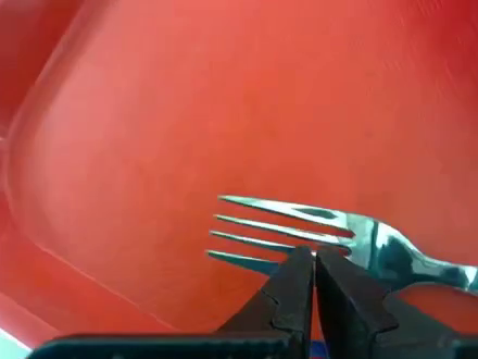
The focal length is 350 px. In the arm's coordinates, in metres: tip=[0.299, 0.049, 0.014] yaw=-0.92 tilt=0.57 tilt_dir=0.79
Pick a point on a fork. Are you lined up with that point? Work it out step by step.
Fork: at (409, 261)
Spot straight below the gripper: (314, 263)
Offset right in the image ~ 0.034 m
Offset up in the image ~ 0.000 m
Image right, in the arm's axes = (cos(yaw), sin(yaw)) = (cos(-0.92), sin(-0.92)) = (0.606, -0.796)
Image up, in the arm's axes = (-sin(yaw), cos(yaw)) = (0.796, 0.606)
Move = offset right * image right + offset up * image up = 0.034 * (0.606, -0.796) + 0.000 * (0.796, 0.606) = (0.021, -0.027) m
Goal = tip + move = (0.299, 0.049) + (0.021, -0.027) = (0.320, 0.022) m
Length of the move = sqrt(0.021**2 + (-0.027)**2) = 0.034 m
Lined up (within 0.02 m)? 0.034 >= 0.02, so no
